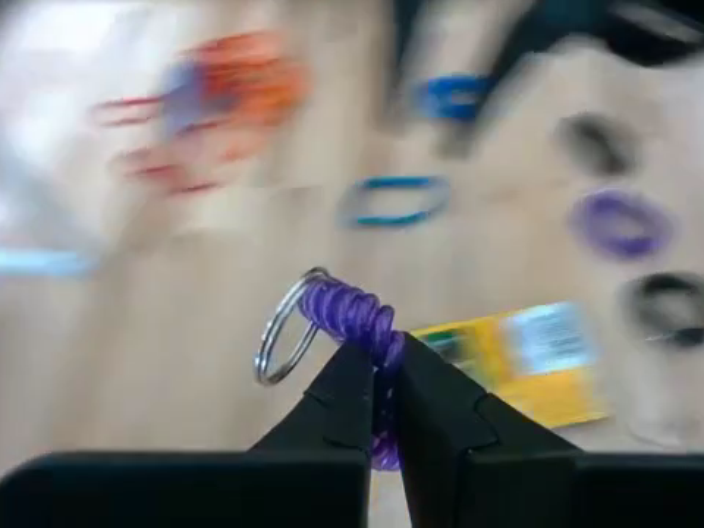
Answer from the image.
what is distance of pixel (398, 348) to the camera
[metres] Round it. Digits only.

0.10

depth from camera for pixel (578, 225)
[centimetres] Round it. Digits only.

34

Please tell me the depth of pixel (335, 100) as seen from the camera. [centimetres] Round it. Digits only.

41

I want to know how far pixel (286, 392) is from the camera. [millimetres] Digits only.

281

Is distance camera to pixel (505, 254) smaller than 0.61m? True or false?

True

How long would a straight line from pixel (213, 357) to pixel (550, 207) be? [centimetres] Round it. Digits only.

25

